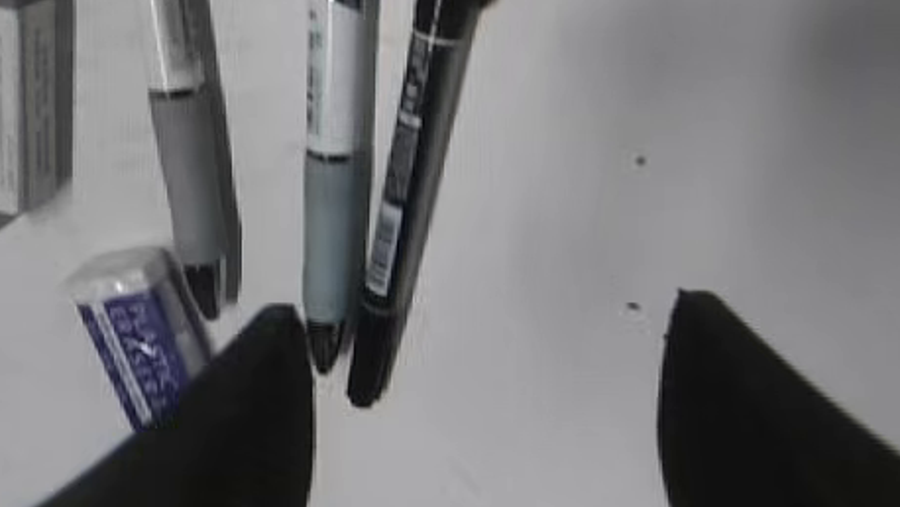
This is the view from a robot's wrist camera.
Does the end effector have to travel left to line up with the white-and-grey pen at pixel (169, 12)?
yep
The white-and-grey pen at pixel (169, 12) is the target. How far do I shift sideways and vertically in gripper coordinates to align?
6.0 centimeters to the left / 2.4 centimeters up
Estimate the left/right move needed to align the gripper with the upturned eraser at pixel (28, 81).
9.0 centimeters to the left
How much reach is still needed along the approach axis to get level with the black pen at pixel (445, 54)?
about 8.0 centimeters
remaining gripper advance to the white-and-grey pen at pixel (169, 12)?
about 8.7 centimeters
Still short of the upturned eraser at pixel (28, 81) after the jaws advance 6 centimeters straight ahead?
yep
